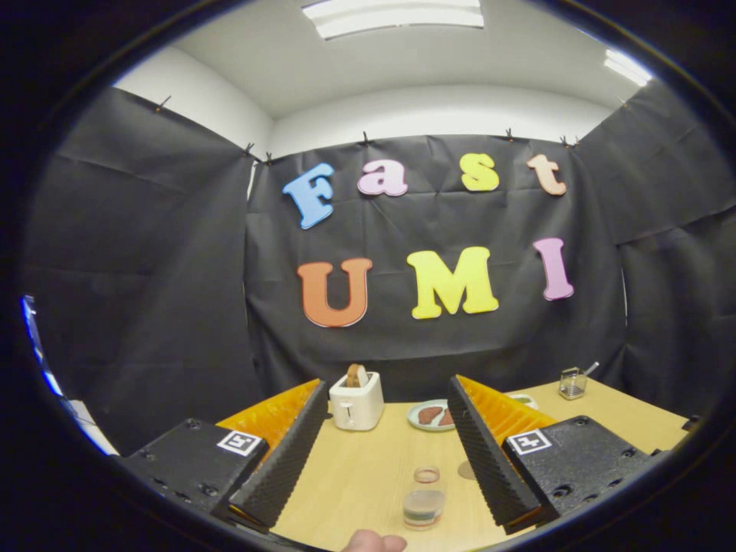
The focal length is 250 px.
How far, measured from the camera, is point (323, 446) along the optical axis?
514 millimetres

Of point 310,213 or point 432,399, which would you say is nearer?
point 432,399

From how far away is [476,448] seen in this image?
80 mm

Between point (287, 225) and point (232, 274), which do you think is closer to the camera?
point (232, 274)

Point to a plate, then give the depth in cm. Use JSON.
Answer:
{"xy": [418, 418], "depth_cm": 62.7}

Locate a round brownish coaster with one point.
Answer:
(466, 469)

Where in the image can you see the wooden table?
(357, 474)

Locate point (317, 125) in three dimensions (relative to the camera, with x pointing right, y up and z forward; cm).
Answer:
(-43.5, 141.0, 167.1)

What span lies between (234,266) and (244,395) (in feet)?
2.03

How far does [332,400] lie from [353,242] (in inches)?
28.25

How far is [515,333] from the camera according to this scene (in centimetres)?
85.3

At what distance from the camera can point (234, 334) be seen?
2.908 ft

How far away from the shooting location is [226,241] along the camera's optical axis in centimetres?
95.8

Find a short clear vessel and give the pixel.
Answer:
(424, 507)

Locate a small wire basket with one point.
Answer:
(572, 383)

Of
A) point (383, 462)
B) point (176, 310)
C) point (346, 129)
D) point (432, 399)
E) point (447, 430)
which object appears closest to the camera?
point (383, 462)

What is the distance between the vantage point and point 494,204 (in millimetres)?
1013

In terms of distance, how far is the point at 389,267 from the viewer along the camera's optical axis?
100.8 centimetres

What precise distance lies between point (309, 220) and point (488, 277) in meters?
0.84

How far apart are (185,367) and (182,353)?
60 mm

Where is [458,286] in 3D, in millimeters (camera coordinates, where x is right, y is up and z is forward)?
(355, -45, 947)

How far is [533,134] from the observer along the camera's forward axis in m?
1.16

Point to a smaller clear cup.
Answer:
(426,474)
